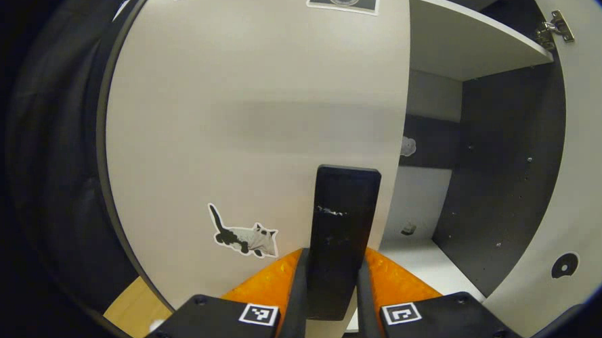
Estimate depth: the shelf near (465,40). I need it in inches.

Estimated at 6.7 inches.

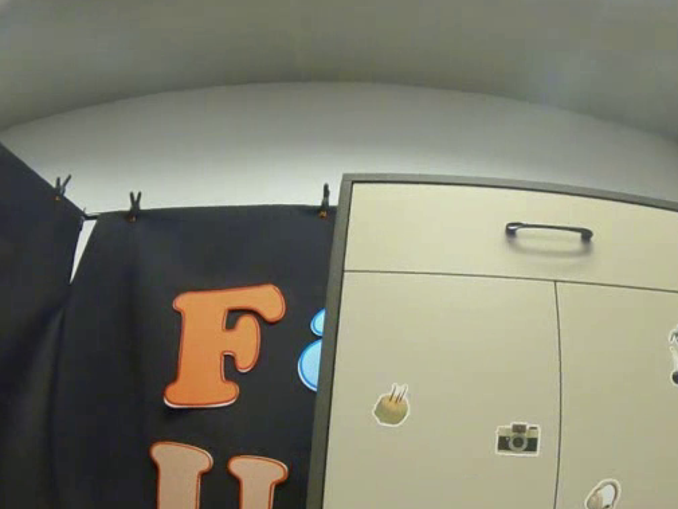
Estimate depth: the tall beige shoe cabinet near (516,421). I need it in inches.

Estimated at 15.6 inches.

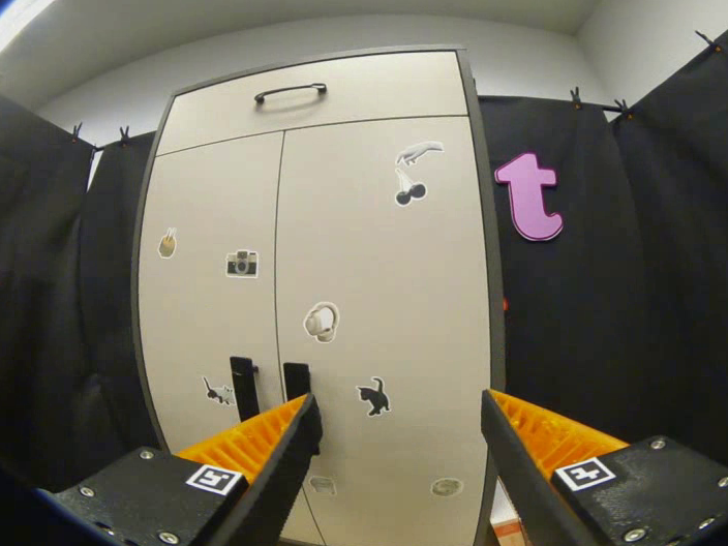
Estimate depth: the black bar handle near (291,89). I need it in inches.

Estimated at 17.9 inches.

